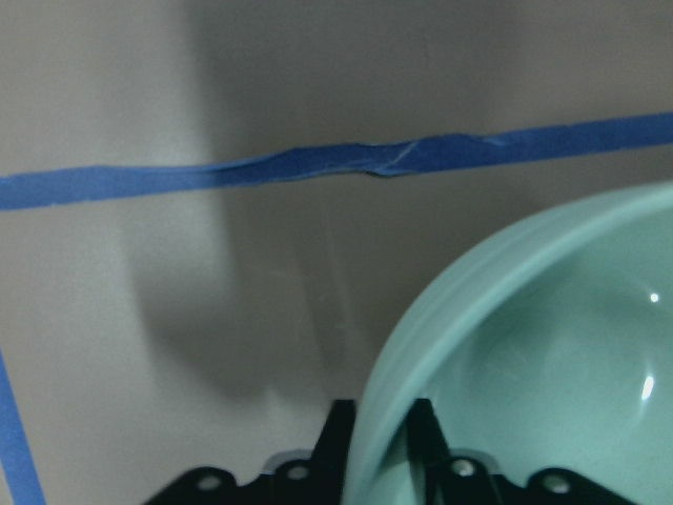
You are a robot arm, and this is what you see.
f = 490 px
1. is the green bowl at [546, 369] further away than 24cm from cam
No.
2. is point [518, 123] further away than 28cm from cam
No.
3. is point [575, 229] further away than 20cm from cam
No.
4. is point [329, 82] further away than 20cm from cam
No.
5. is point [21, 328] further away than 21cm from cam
No.
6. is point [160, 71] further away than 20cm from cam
No.
